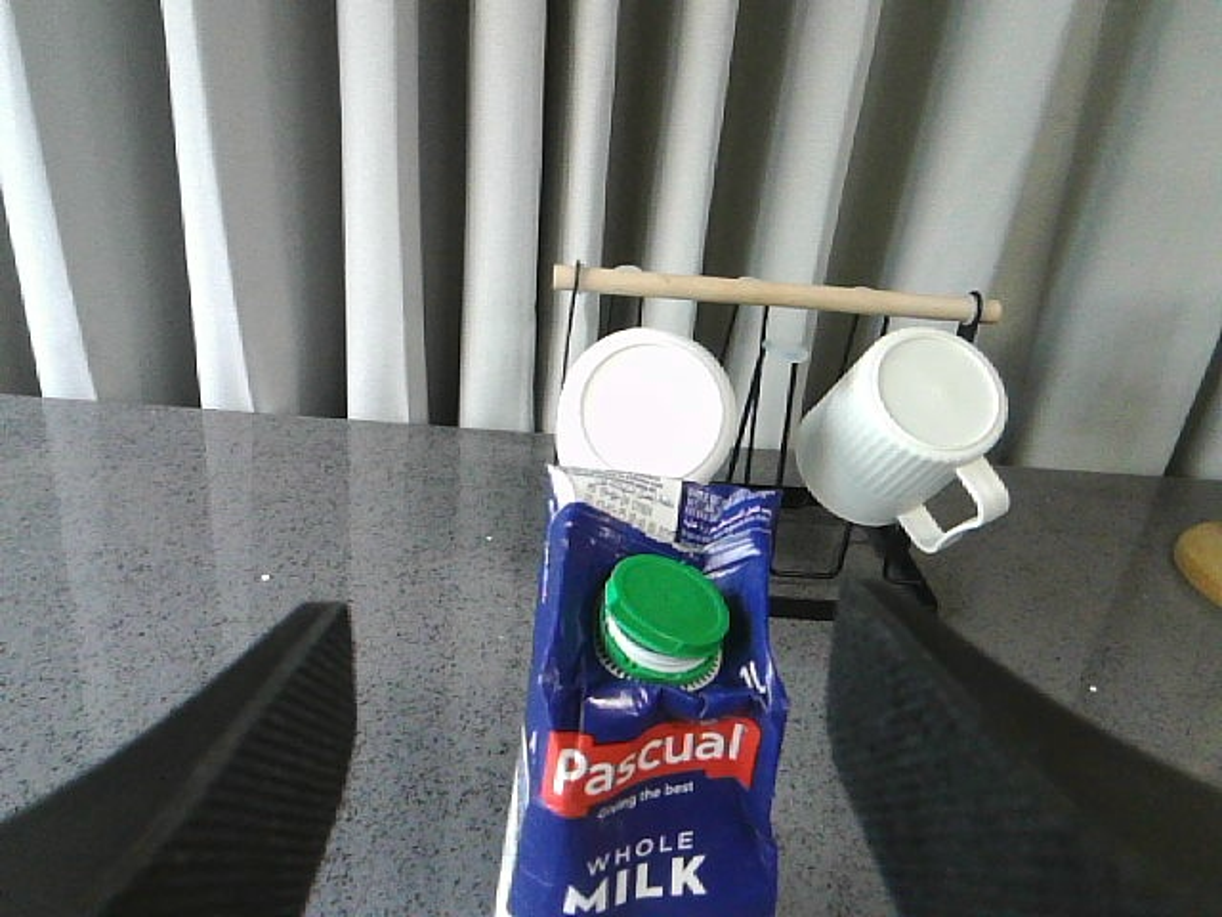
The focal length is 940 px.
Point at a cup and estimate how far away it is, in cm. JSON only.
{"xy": [909, 421], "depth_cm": 45.4}
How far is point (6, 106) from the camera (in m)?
0.59
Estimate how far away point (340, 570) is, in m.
0.54
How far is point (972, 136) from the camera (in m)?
0.61
